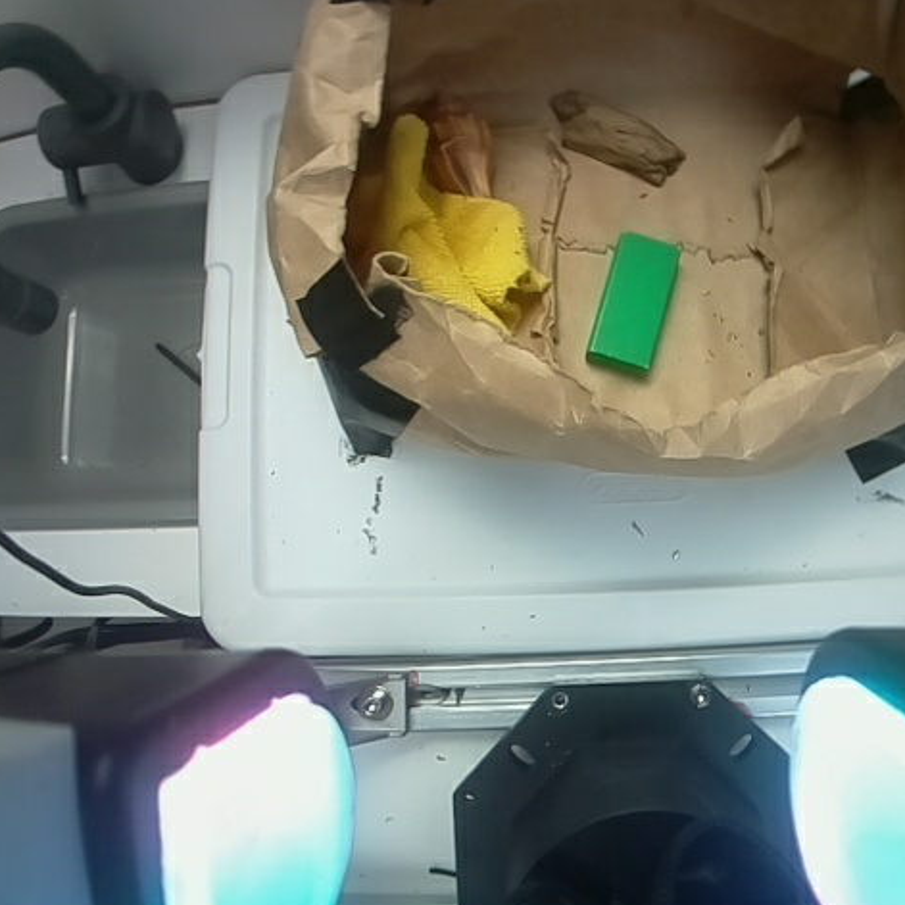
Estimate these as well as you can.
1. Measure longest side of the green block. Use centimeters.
About 6.2 cm.
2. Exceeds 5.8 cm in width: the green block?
No.
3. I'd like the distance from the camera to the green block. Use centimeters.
About 28.7 cm.
